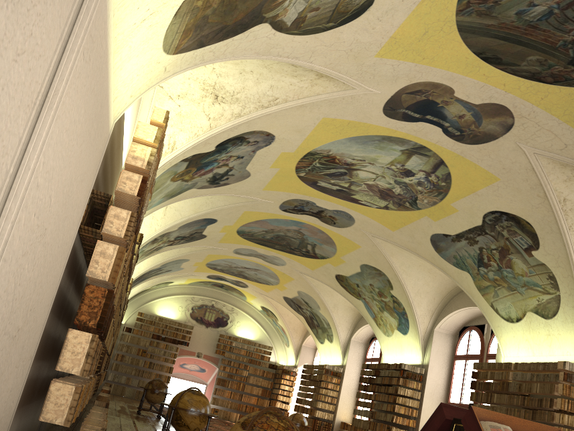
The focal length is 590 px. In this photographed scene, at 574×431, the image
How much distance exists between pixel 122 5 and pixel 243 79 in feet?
19.1

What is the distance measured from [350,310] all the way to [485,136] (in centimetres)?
1694

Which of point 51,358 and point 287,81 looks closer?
point 51,358

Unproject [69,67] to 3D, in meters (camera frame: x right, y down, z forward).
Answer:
(-1.44, -0.98, 3.95)

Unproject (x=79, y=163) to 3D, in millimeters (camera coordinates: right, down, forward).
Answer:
(-1927, -484, 5507)

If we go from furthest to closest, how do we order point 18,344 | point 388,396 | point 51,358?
point 388,396 > point 51,358 > point 18,344

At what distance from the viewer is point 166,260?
1033 inches

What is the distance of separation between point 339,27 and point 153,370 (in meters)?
30.1

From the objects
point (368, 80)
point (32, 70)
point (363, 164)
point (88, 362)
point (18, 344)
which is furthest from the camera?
point (363, 164)

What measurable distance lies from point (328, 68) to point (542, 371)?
29.7 feet

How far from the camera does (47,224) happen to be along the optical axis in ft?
15.9

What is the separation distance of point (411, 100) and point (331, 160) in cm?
366

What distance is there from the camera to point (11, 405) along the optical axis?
584cm

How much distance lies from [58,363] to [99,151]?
2484 millimetres

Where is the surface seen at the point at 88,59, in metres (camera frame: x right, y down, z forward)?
(-1.49, -1.17, 4.47)

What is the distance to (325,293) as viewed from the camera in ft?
89.7

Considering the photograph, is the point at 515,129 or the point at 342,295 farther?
the point at 342,295

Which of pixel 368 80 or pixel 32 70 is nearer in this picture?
pixel 32 70

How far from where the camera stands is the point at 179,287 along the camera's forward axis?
3660 centimetres

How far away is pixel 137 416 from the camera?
2092 cm

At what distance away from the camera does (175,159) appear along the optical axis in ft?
39.4

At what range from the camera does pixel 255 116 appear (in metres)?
11.6

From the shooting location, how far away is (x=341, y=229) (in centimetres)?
1976
